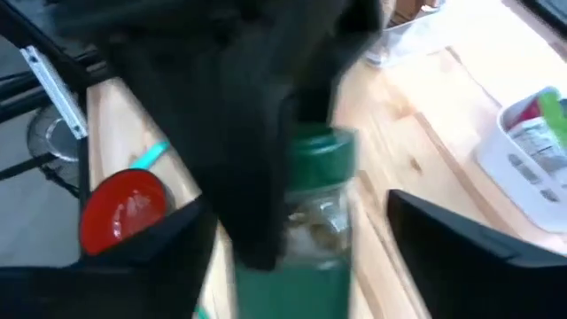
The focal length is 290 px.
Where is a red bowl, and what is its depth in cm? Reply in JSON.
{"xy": [127, 206], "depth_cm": 36.8}
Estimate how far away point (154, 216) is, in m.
0.36
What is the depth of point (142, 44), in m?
0.07
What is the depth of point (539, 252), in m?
0.06
